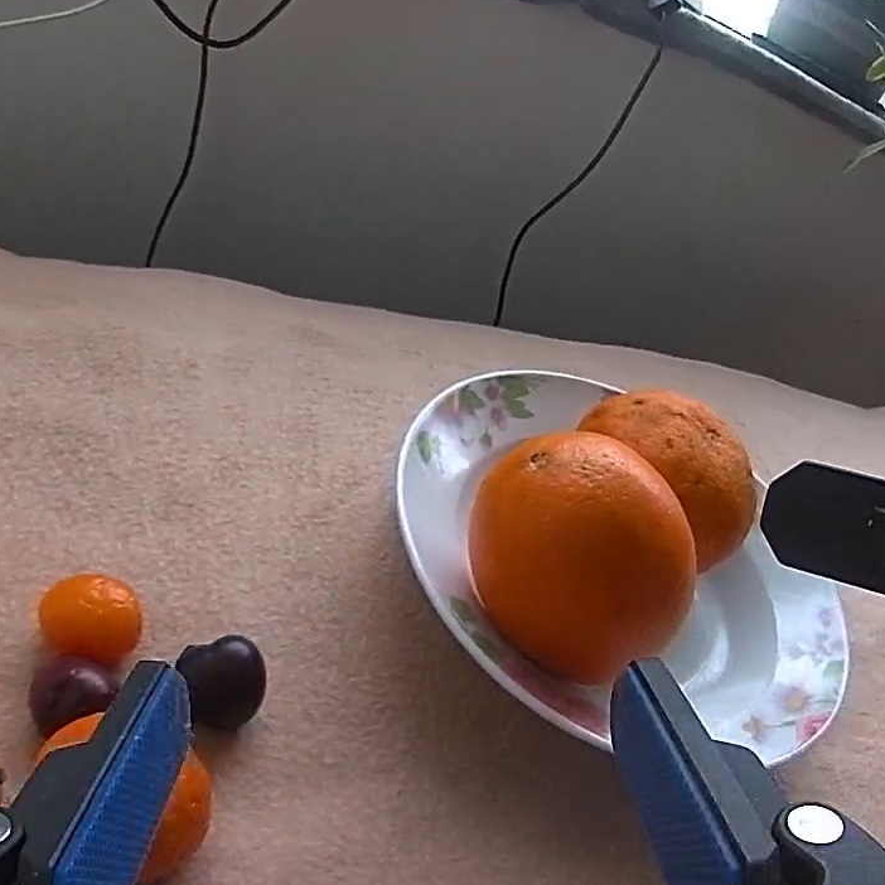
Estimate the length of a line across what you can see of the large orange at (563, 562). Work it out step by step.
Real span: about 6.1 cm
Edge pixels: (484, 607), (676, 498)
Span in pixels = sqrt((676 - 484)^2 + (607 - 498)^2) = 221 px
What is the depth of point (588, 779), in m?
0.212
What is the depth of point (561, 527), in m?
0.195
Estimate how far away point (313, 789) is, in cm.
18.8
